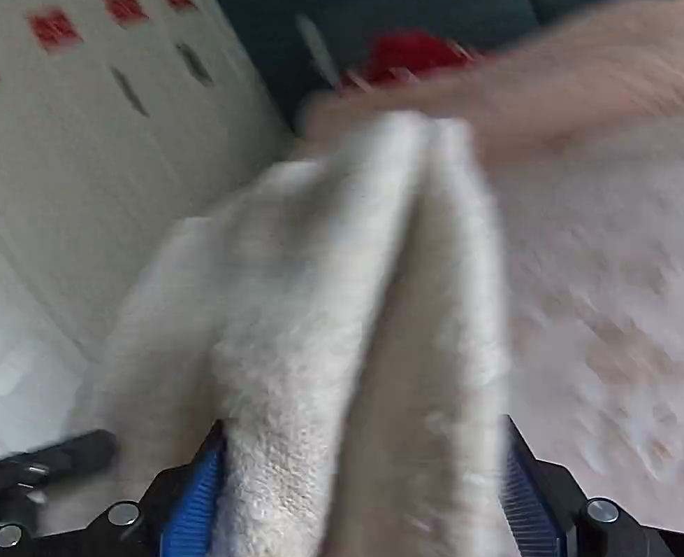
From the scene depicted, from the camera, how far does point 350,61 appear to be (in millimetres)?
1809

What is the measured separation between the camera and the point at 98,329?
3.959 feet

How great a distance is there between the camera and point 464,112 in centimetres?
95.7

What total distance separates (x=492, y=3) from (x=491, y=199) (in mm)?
1159

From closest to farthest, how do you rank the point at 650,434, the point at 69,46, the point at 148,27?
1. the point at 650,434
2. the point at 69,46
3. the point at 148,27

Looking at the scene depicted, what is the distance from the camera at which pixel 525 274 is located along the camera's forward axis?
0.591 meters

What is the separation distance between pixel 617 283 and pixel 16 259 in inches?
55.06

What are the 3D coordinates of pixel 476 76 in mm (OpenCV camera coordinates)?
(388, -609, 1149)

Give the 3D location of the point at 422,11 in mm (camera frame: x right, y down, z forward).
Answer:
(318, -1133, 1554)

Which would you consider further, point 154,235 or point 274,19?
point 274,19

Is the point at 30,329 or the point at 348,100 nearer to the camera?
the point at 30,329

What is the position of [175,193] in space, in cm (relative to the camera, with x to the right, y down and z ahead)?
(-64.4, -33.6, 157.3)

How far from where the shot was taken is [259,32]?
1923mm

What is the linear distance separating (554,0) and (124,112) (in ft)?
5.559

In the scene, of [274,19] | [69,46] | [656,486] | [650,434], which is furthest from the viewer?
[274,19]

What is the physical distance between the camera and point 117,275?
130.5 centimetres

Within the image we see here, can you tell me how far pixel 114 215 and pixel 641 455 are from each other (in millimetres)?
1515

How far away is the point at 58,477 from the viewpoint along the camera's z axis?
0.524ft

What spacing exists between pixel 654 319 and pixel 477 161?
0.638m

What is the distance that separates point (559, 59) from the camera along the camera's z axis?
0.998 meters

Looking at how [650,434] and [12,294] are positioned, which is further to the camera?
[12,294]

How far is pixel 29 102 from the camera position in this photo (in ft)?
3.466

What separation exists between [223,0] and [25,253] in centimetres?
164.8
